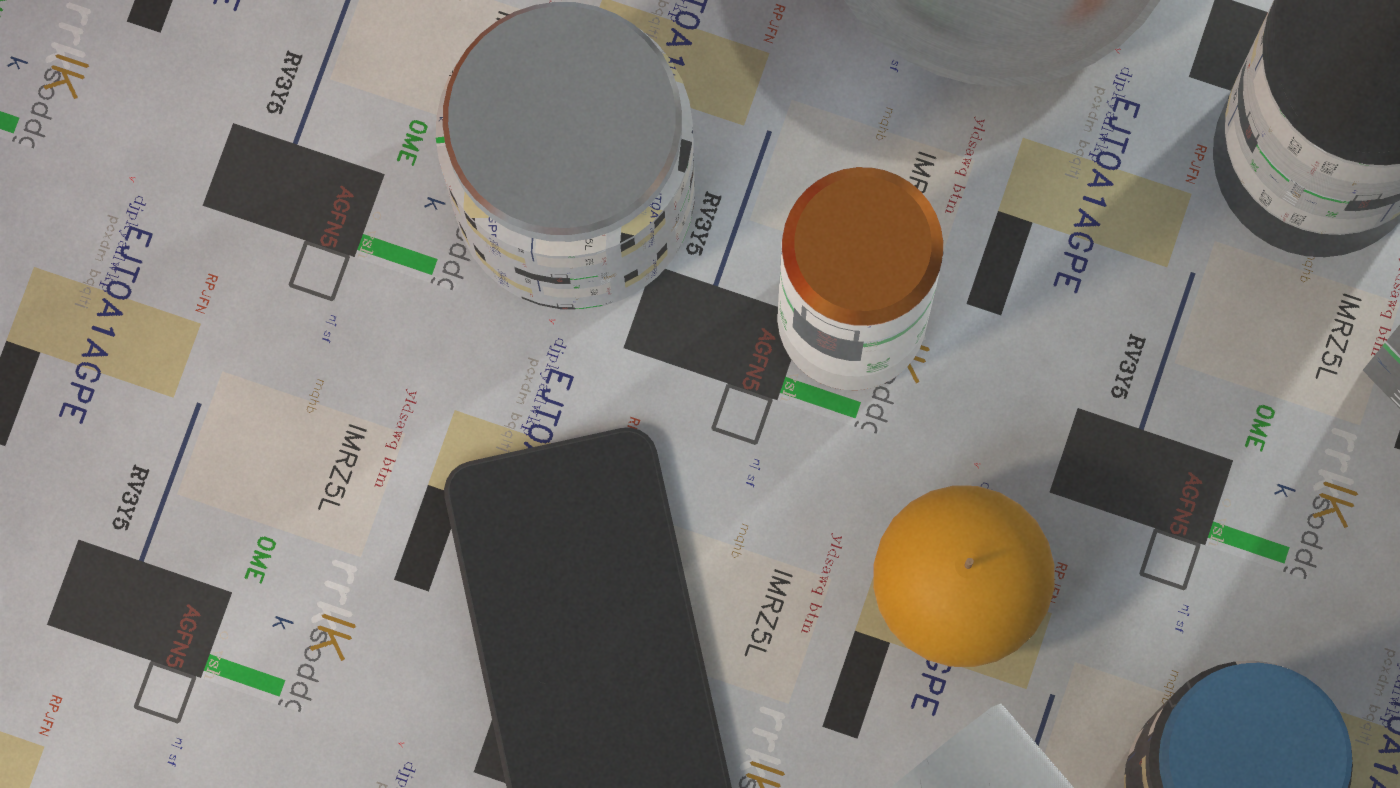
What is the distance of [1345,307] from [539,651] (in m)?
0.312

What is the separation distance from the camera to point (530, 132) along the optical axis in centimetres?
146.5

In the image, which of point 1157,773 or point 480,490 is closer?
point 1157,773

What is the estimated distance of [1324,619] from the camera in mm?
1559

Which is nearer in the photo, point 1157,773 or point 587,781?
point 1157,773

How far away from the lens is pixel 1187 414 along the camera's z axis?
1571mm

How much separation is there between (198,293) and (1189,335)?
35.4 cm

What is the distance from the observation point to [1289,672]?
143.7 cm

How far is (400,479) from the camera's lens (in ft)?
5.148

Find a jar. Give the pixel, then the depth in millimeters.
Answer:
[568, 155], 1464 millimeters

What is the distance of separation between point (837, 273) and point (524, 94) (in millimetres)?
122

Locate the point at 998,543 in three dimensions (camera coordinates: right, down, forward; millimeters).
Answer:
(102, 51, 1507)

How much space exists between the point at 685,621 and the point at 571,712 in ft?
0.168

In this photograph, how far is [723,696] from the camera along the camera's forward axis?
1555mm

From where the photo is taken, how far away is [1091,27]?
62.23 inches

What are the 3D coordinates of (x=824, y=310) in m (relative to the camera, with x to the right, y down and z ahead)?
(0.041, -0.027, 1.445)

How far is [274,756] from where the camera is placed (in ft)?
5.095
